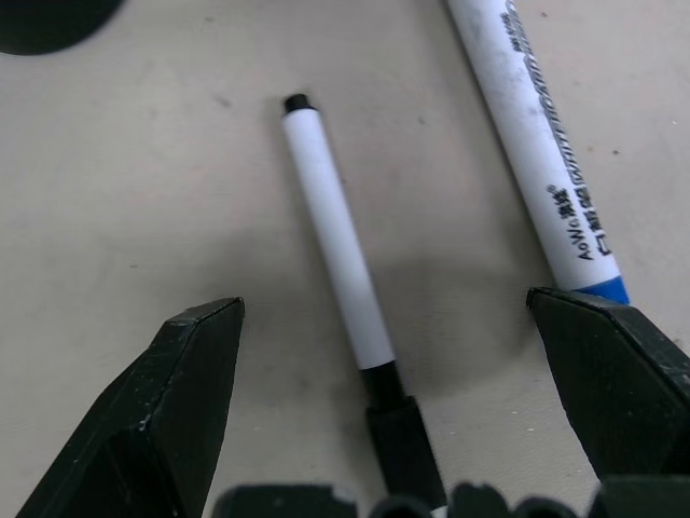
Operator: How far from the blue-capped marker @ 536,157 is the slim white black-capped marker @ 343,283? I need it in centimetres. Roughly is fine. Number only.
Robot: 5
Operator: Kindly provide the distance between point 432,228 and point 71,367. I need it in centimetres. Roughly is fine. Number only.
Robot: 10
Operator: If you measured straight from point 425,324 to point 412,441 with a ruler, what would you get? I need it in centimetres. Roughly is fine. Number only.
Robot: 3
